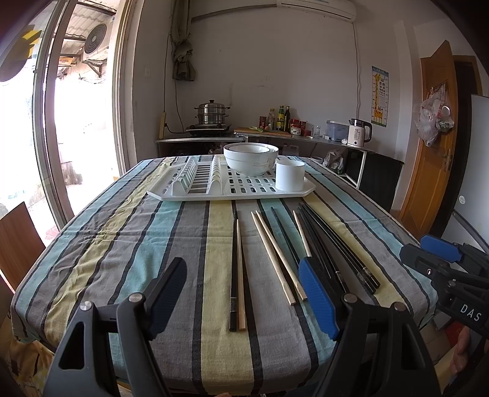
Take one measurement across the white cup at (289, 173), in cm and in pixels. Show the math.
Physical size: about 6.5 cm
Edges: (275, 173), (304, 174)
Apparent size = sqrt((304 - 275)^2 + (174 - 173)^2) = 29 px
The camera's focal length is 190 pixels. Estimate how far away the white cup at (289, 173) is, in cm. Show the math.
Depth = focal length * physical size / apparent size = 190 * 6.5 / 29 = 42.6 cm
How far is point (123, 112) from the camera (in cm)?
99.8
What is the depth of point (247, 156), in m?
0.453
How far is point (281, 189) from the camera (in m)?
0.420
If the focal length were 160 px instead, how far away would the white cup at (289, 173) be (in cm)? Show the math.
Depth = focal length * physical size / apparent size = 160 * 6.5 / 29 = 35.9 cm
